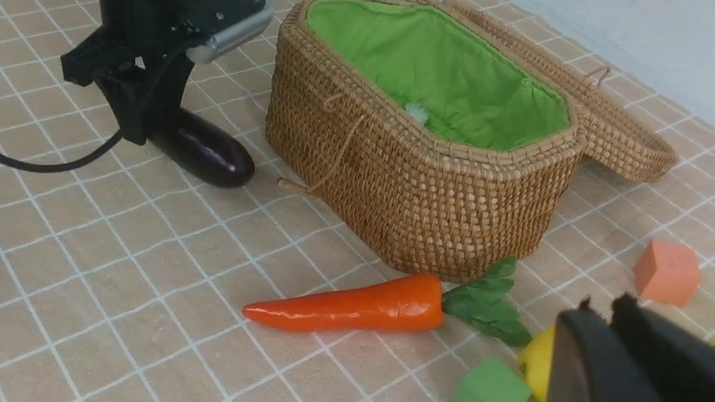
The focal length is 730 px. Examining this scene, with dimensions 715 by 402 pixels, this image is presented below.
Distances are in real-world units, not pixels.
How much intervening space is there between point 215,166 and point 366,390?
216 mm

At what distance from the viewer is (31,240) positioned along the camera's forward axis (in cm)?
54.8

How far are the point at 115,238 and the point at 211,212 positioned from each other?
81 millimetres

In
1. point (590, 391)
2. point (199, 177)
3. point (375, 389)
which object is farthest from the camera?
point (199, 177)

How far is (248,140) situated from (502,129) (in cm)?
23.3

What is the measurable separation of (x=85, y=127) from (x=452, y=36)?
34.6cm

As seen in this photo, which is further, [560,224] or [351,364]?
[560,224]

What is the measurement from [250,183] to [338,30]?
0.16m

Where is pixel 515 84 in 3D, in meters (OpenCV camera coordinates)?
(0.134, -0.100, 0.631)

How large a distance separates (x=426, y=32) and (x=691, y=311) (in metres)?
0.33

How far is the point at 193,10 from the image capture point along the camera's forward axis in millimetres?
504

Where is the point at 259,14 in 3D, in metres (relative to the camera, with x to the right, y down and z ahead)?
(-0.071, -0.135, 0.526)

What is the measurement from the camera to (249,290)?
1.803ft

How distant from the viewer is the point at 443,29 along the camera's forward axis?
68.1cm

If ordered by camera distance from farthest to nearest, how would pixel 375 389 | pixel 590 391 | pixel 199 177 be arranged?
1. pixel 199 177
2. pixel 375 389
3. pixel 590 391

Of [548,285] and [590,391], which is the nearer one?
[590,391]

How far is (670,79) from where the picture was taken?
88.4cm

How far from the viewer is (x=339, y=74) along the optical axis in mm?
566

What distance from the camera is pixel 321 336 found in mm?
529

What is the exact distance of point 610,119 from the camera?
699 mm

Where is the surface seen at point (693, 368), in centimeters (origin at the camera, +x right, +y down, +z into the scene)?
(4.1, 2.1, 9.3)

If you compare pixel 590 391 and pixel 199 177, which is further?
pixel 199 177

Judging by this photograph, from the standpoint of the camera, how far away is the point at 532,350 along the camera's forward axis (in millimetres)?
501
